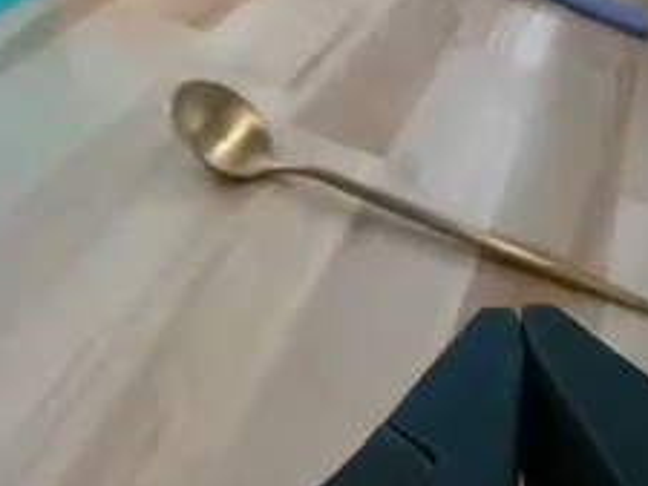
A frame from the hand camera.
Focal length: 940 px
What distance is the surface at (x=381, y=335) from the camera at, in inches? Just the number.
10.6
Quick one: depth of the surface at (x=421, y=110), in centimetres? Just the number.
37.3
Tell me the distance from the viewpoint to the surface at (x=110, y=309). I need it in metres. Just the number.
0.260
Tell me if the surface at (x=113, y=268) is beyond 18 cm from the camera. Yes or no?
yes
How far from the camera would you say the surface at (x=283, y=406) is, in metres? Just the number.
0.244
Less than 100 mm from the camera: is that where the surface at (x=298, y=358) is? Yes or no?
no
